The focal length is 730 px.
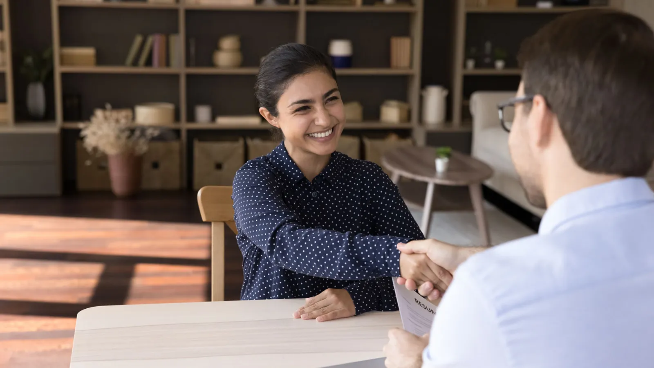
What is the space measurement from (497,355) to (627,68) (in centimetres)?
33

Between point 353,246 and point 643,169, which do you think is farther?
point 353,246

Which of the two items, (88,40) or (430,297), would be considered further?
(88,40)

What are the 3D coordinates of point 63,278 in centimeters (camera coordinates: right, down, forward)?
(-123, 44, 338)

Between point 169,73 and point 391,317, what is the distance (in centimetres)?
443

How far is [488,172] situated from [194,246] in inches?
64.3

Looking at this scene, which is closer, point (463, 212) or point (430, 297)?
point (430, 297)

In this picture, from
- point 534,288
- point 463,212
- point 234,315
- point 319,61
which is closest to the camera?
point 534,288

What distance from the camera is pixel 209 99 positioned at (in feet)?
18.4

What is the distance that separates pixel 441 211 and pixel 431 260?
3.33 meters

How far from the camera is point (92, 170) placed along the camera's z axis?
204 inches

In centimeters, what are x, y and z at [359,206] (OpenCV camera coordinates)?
(8, 5, 172)

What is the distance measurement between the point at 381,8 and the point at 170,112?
1.70 meters

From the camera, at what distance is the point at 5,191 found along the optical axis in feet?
16.1

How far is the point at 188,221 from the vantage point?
439 cm

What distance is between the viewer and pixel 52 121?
5.26m

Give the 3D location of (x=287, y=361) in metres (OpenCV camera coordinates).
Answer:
(-0.06, 0.27, 1.12)

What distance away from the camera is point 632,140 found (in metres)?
0.80

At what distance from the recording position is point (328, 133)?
5.47 ft

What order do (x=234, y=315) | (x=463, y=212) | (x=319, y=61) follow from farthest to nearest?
(x=463, y=212) → (x=319, y=61) → (x=234, y=315)

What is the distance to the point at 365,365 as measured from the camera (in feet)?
3.72

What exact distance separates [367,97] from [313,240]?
449 cm

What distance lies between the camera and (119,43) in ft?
17.6
